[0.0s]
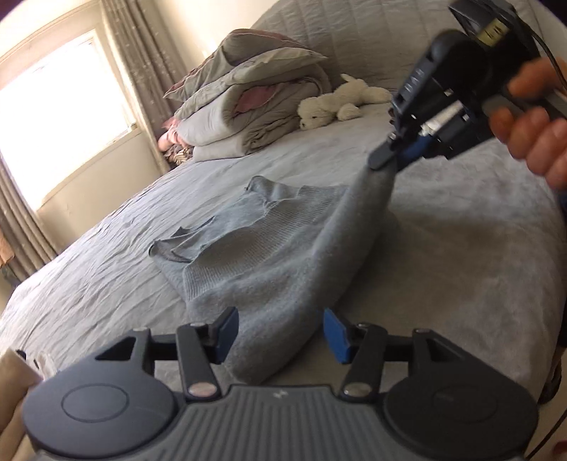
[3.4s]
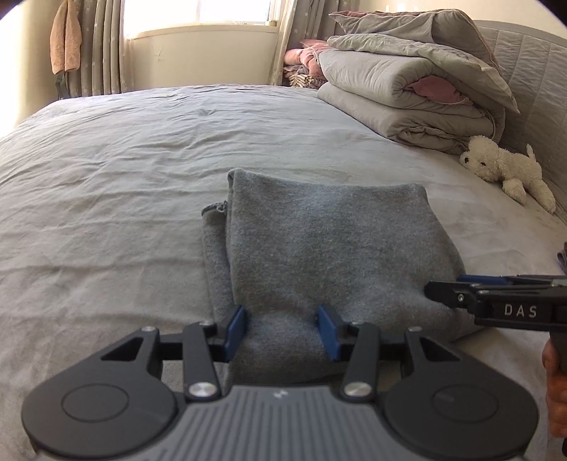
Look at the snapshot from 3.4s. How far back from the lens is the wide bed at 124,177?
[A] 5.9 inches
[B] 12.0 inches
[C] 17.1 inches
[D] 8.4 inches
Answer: B
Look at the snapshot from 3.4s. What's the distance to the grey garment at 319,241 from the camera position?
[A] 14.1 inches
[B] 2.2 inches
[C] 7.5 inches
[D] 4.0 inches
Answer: C
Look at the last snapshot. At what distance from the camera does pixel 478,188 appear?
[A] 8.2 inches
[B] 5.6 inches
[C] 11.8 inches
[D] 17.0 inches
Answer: D
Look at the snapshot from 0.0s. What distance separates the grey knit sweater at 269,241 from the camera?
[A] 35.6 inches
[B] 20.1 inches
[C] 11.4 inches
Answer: C
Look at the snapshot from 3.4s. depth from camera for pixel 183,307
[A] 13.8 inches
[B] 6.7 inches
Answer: B
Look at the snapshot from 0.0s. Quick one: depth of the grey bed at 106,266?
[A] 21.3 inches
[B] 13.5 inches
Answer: A
